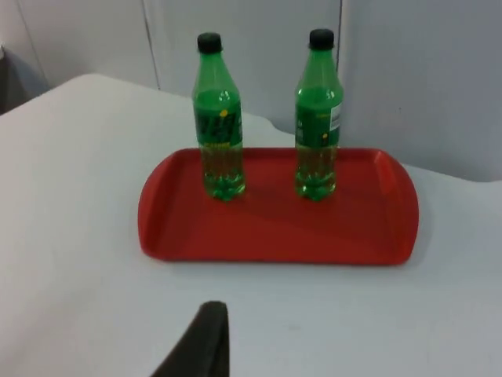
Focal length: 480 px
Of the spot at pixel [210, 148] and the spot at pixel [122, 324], the spot at pixel [210, 148] is higher.
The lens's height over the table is 44.8 centimetres.
